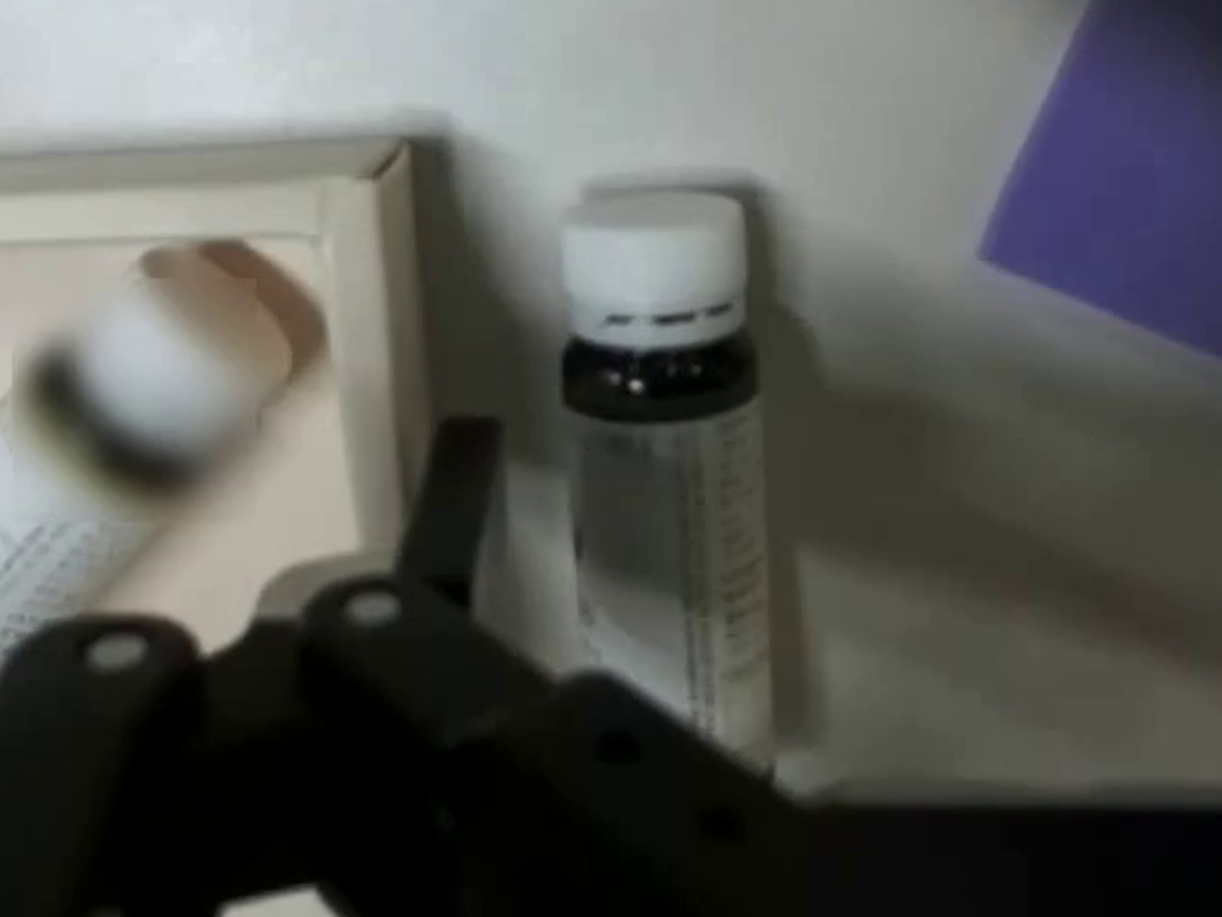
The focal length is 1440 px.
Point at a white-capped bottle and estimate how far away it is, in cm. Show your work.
Location: (660, 373)
Endpoints: (573, 487), (760, 476)
Apparent span = sqrt((760 - 573)^2 + (487 - 476)^2) = 187 px
Actual span: about 2.2 cm
Distance = focal length * actual span / apparent span = 1440 * 2.2 / 187 = 16.9 cm
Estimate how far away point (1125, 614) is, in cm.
19.5
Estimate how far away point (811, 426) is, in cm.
18.7
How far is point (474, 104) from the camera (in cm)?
17.5
